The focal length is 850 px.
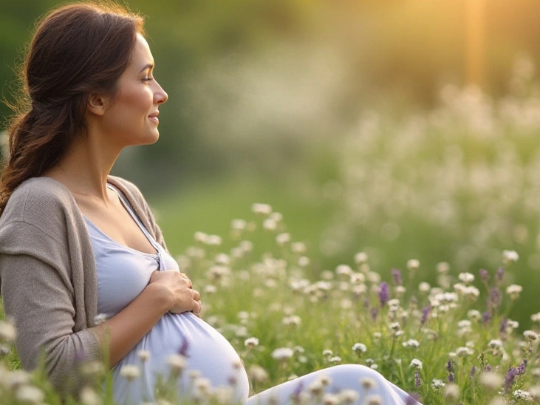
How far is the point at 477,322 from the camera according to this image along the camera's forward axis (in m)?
4.22

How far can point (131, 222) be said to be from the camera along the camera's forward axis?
3212mm

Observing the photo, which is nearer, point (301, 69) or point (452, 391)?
point (452, 391)

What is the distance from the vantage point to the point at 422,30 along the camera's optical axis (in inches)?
724

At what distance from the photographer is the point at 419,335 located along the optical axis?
392 cm

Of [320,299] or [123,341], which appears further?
[320,299]

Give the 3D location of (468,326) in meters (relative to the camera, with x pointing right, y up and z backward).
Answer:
(0.91, -0.57, -3.85)

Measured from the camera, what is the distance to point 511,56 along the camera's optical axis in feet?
57.4

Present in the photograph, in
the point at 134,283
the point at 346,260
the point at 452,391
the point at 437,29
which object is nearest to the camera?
the point at 452,391

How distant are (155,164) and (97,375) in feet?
67.9

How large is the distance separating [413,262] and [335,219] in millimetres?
6472

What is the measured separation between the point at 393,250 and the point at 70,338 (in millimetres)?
6171

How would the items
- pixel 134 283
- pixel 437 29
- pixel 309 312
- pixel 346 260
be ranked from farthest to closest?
pixel 437 29 > pixel 346 260 > pixel 309 312 > pixel 134 283

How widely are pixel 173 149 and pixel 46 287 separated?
19955mm

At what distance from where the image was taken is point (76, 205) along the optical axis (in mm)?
2813

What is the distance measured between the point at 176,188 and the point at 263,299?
55.0 feet

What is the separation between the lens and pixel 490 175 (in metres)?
8.69

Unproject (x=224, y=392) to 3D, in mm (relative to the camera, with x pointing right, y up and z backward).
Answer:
(-116, -491, -2199)

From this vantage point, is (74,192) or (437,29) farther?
(437,29)

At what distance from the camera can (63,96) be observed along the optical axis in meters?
2.99

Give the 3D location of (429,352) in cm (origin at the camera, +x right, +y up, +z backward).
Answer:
(72, -67, -378)

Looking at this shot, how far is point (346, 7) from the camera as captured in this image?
22.5 metres

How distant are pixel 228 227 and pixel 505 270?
5950mm
